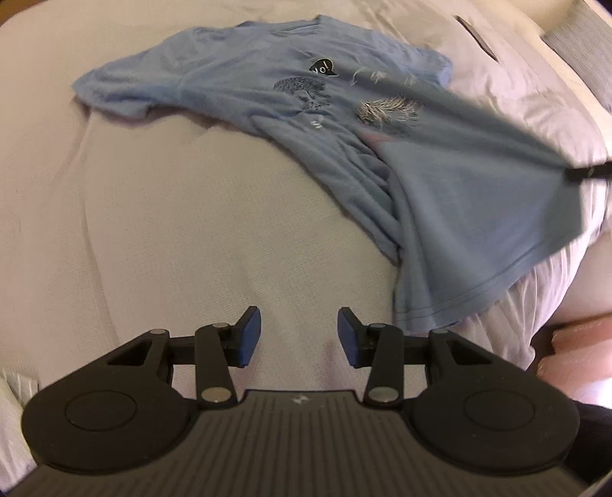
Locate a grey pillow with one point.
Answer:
(580,49)

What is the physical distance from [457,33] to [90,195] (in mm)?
693

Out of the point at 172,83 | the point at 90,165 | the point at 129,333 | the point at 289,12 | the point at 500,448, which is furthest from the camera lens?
the point at 289,12

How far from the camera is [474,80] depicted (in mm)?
395

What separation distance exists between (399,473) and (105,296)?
0.196 m

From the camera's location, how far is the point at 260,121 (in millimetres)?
235

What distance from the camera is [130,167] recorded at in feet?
0.648

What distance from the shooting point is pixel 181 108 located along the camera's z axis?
229 mm

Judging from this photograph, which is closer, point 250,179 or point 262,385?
point 262,385

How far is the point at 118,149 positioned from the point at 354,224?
214 millimetres

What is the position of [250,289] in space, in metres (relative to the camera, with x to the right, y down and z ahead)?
(-0.034, 0.025, 0.180)

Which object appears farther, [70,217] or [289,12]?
[289,12]

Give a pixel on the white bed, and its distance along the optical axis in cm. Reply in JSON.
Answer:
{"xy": [171, 229], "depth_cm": 18.6}

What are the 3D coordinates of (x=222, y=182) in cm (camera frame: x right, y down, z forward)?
(-6.1, -5.1, 20.7)

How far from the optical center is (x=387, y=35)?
1.270 ft

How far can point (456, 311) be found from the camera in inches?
6.33

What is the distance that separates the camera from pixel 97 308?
0.154m

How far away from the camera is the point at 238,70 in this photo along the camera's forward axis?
274mm

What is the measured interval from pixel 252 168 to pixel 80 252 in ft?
0.495

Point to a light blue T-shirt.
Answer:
[383, 125]
